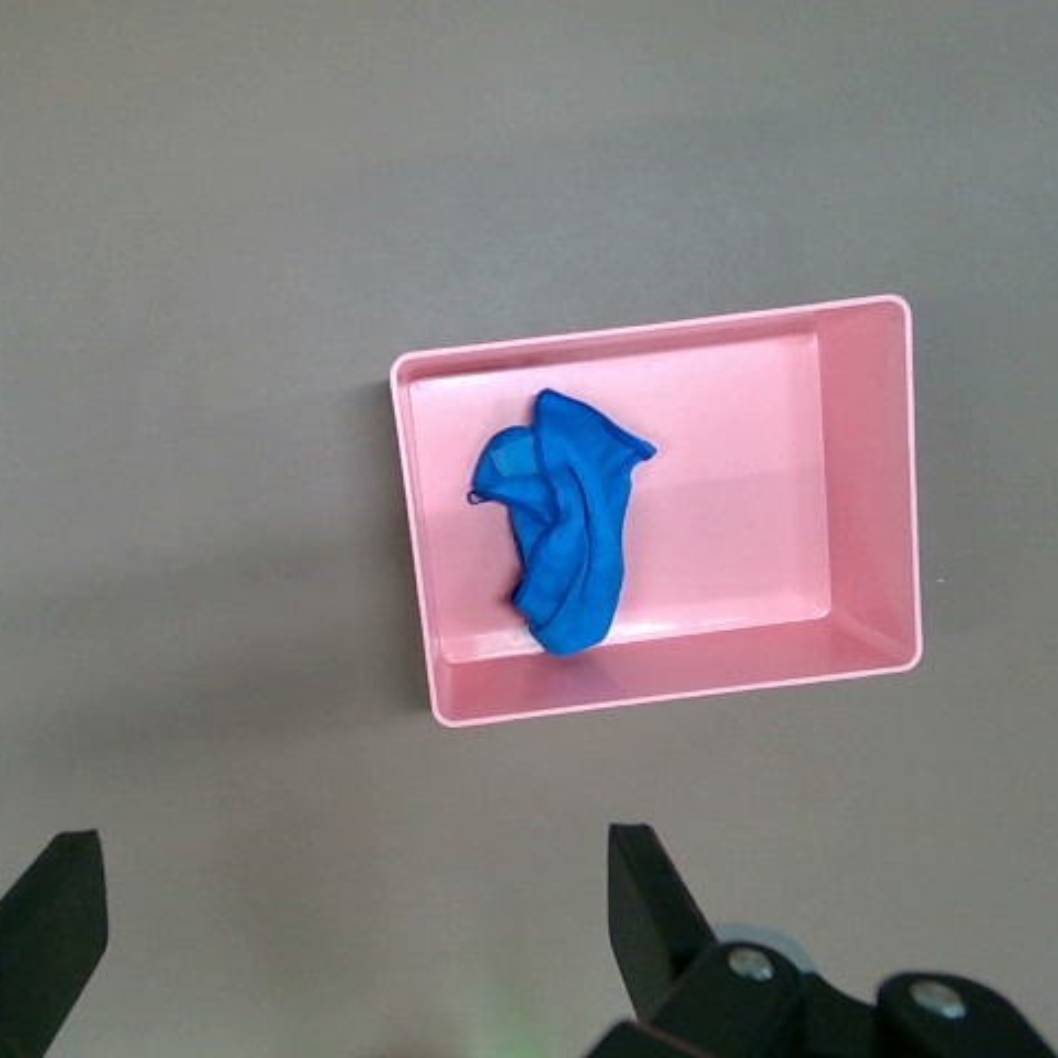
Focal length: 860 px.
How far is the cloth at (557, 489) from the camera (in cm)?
62.2
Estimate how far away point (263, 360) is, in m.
0.612
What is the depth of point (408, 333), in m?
0.609
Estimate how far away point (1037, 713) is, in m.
0.654
